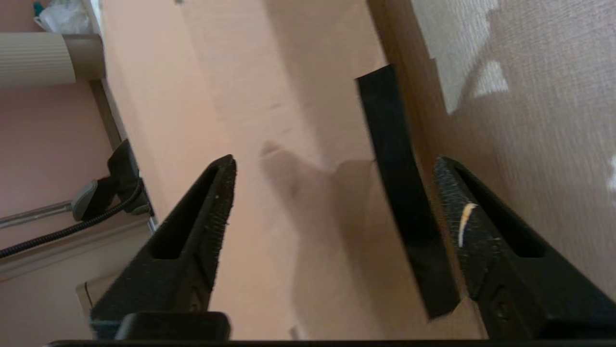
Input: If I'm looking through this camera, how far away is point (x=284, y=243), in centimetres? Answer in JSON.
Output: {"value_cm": 14.7}
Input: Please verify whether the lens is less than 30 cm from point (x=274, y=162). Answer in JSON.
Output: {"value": true}
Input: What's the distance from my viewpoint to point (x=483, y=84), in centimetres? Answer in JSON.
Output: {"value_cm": 16.8}
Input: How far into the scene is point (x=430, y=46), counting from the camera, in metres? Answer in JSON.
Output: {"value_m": 0.185}
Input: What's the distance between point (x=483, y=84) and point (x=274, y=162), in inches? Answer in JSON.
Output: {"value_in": 4.9}
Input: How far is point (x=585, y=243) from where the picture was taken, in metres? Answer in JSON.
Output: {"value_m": 0.152}
